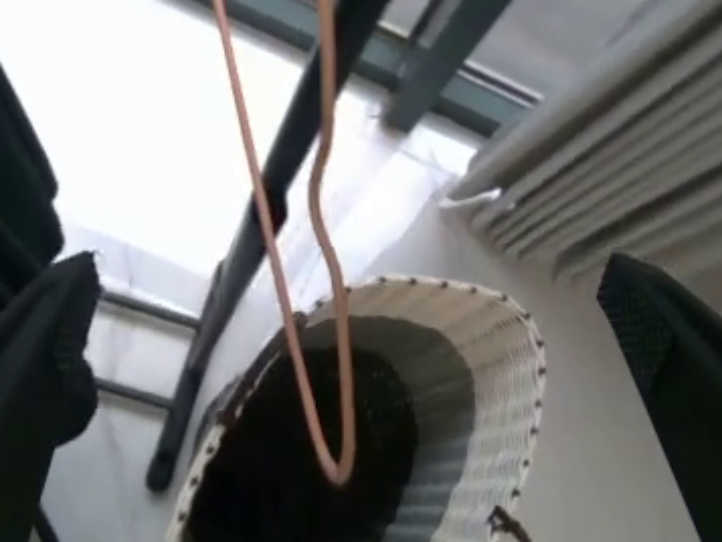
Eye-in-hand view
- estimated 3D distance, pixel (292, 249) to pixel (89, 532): 60.2 centimeters
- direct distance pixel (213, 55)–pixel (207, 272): 44.5 centimeters
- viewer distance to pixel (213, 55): 128.3 centimeters
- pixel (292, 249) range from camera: 124.3 centimeters
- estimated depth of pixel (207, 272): 116.4 centimeters
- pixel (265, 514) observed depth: 103.7 centimeters
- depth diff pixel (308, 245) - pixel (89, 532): 24.7 centimeters
